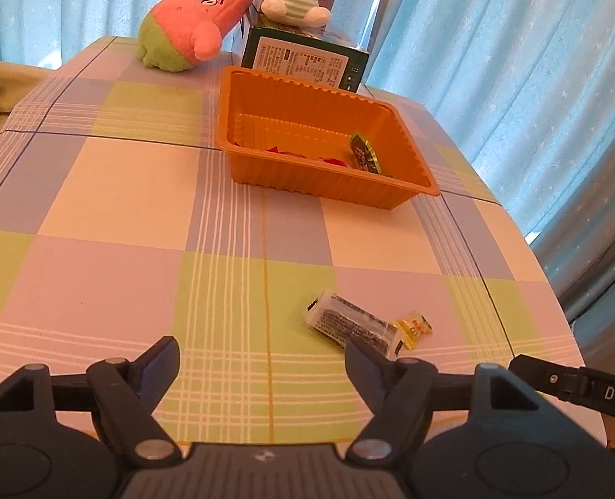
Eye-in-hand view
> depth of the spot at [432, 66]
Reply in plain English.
About 842mm.
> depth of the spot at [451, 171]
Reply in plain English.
About 630mm.
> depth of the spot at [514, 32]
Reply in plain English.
About 718mm.
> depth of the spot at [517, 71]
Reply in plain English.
About 775mm.
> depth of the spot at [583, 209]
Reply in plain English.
About 1042mm.
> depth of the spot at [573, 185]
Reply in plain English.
About 957mm.
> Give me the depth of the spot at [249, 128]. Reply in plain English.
The depth is 494mm.
